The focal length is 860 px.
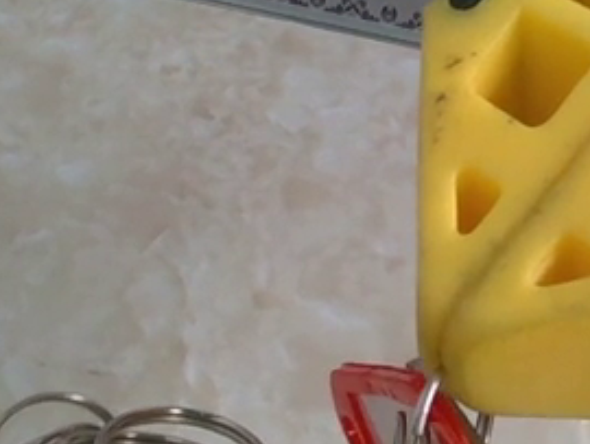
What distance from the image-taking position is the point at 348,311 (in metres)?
0.45

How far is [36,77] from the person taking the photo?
0.56 m

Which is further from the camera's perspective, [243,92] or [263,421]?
[243,92]

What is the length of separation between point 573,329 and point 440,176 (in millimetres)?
20

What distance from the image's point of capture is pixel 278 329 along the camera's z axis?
0.44m

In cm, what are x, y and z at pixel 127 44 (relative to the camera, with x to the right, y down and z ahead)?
(-10.9, -11.7, 59.0)

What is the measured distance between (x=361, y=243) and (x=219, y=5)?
0.25 meters

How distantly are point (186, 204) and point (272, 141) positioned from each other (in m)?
0.07

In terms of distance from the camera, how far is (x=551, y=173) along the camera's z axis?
0.08m

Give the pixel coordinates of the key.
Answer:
[363, 431]

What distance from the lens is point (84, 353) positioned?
42.3 centimetres

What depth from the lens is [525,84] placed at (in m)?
0.09

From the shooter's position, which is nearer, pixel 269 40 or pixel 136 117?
pixel 136 117

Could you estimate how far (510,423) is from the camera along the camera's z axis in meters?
0.41

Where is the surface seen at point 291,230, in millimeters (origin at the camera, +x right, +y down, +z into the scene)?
(-1, 5, 488)

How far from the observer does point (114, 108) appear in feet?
1.79

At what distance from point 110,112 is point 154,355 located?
181mm

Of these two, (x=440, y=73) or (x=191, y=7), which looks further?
(x=191, y=7)
